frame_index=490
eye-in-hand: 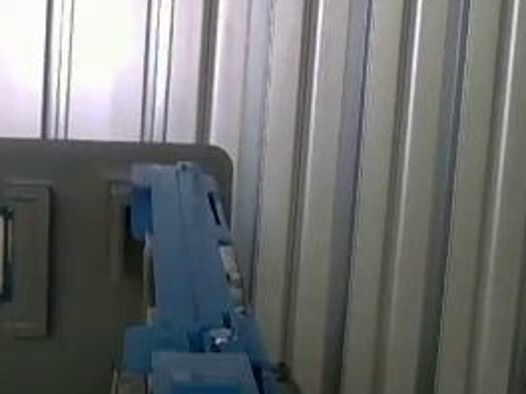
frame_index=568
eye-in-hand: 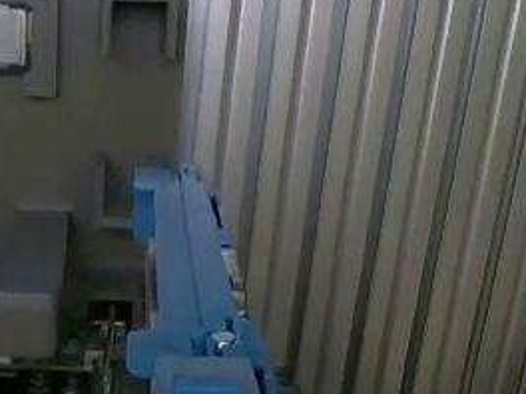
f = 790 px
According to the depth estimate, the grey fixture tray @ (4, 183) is 44 centimetres from the camera.
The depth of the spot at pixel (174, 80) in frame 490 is 31 centimetres.
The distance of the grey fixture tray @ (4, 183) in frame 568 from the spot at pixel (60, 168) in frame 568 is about 3 centimetres.
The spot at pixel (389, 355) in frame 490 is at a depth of 34 centimetres.
